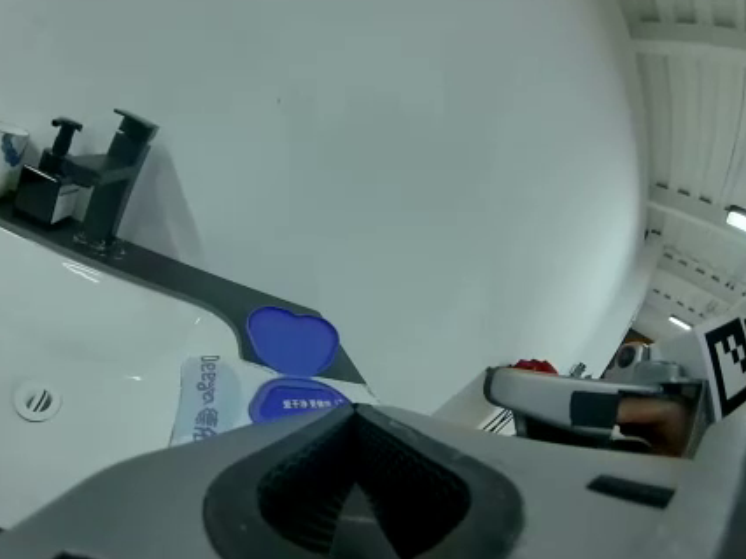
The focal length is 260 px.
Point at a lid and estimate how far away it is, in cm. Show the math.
Location: (296, 346)
Opposite edges: (248, 332), (334, 354)
Apparent size = √((334 - 248)² + (354 - 332)²) = 89 px
Real size ≈ 10.2 cm
Depth = focal length × real size / apparent size = 260 × 10.2 / 89 = 29.8 cm
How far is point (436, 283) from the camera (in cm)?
66.4
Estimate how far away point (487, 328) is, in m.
0.882
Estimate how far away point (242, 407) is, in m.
0.187
